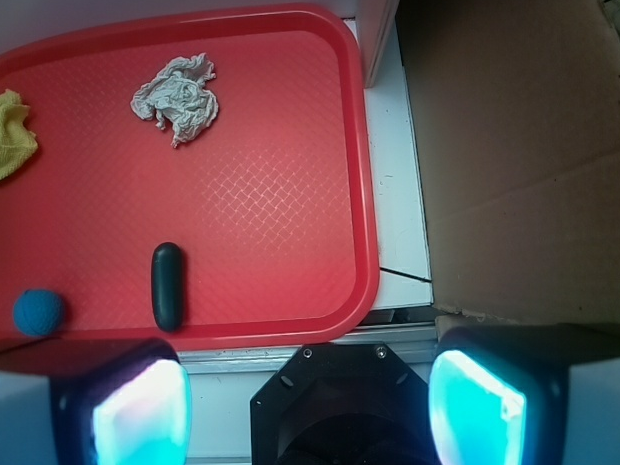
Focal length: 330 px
The scene depth at the spot at [129, 63] is 30.2 centimetres.
A string stretched from the spot at [169, 77] to the spot at [363, 102] would measure 17.9 centimetres.
The range from the camera to the spot at [135, 212] is 28.8 centimetres.
